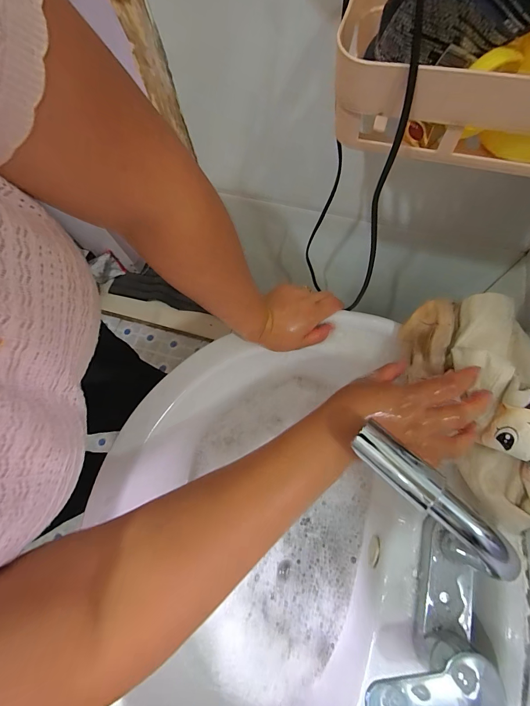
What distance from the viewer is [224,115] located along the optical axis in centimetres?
35.7

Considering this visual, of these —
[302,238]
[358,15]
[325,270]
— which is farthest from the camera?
[325,270]

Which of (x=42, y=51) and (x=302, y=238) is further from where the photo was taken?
(x=302, y=238)

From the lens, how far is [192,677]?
0.39m

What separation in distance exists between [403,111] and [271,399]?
36.7 centimetres

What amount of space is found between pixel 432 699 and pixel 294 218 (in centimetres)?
52.2

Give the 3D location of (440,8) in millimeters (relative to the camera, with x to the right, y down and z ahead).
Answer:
(93, -182, 155)

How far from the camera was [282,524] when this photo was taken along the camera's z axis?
0.821 feet

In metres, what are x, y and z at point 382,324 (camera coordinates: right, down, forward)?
(0.151, -0.039, 0.408)

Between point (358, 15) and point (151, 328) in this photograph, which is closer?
point (358, 15)

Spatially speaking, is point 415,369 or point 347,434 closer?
point 347,434

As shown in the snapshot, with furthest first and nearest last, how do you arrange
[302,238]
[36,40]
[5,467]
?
[302,238] → [5,467] → [36,40]

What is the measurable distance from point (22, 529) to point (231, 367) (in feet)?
0.92

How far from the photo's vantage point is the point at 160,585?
0.21 meters

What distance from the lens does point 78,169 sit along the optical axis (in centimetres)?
17.0

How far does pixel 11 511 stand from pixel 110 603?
76 mm

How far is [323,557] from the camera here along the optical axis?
0.42 meters

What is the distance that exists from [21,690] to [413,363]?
0.36 metres

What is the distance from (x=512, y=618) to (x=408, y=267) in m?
0.42

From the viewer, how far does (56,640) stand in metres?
0.19

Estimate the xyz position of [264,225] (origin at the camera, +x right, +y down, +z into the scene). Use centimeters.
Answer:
(0.1, -20.9, 51.6)

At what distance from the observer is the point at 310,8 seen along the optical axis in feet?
0.79

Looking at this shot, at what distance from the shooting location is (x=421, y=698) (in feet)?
0.84
